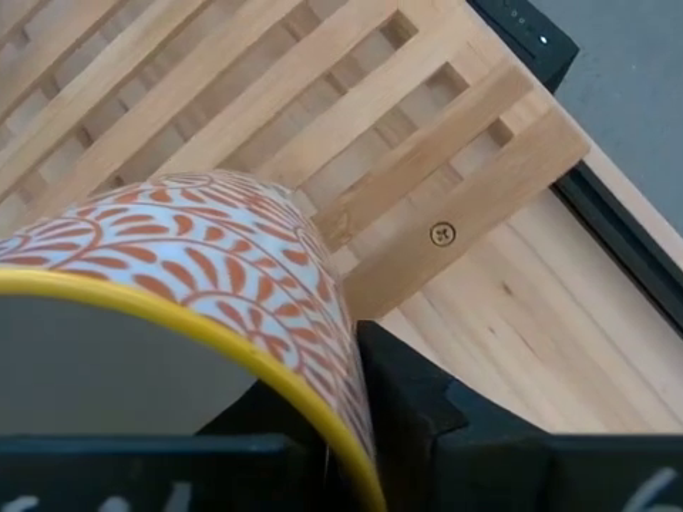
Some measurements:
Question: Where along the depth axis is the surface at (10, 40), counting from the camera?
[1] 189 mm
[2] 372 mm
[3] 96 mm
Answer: [1] 189 mm

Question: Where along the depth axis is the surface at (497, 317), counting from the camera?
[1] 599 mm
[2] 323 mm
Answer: [2] 323 mm

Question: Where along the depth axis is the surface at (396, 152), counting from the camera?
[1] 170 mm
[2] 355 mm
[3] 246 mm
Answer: [1] 170 mm

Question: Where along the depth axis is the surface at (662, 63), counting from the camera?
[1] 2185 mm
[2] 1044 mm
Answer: [2] 1044 mm

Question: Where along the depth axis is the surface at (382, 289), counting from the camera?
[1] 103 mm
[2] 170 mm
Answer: [2] 170 mm

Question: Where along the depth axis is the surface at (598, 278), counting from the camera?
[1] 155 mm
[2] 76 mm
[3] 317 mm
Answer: [3] 317 mm

